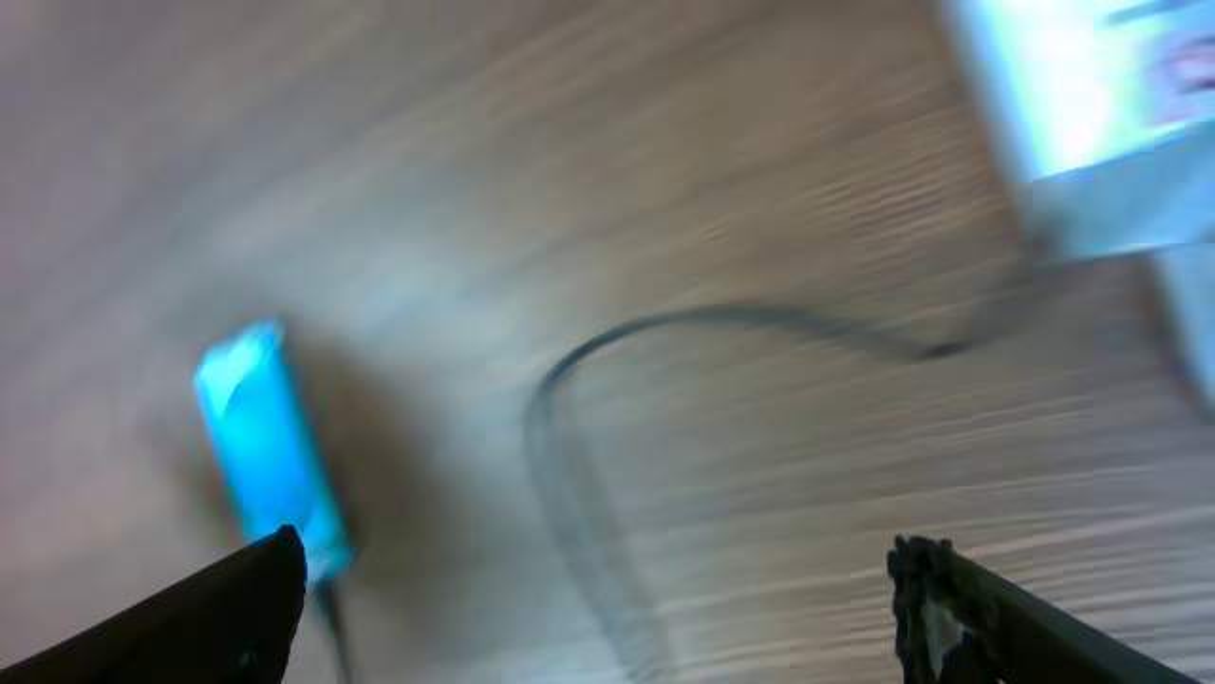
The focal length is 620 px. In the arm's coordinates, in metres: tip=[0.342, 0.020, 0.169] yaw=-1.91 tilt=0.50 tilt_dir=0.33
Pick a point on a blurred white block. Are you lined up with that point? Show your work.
Blurred white block: pixel (1088, 94)
Where the gripper would land: (738, 404)
Gap right in the picture ≈ 0.114 m
Gap up in the picture ≈ 0.110 m
Picture right, in the arm's axes = (cos(yaw), sin(yaw)) = (cos(-1.91), sin(-1.91)) = (-0.333, -0.943)
Picture up, in the arm's axes = (-sin(yaw), cos(yaw)) = (0.943, -0.333)
Move = gap right · picture right + gap up · picture up = 0.114 · (-0.333, -0.943) + 0.110 · (0.943, -0.333) = (0.066, -0.144) m
Target = tip + move = (0.342, 0.020) + (0.066, -0.144) = (0.408, -0.124) m
Distance to move = √(0.066² + (-0.144)²) = 0.158 m
Lined up (within 0.02 m)? 0.158 ≥ 0.02, so no
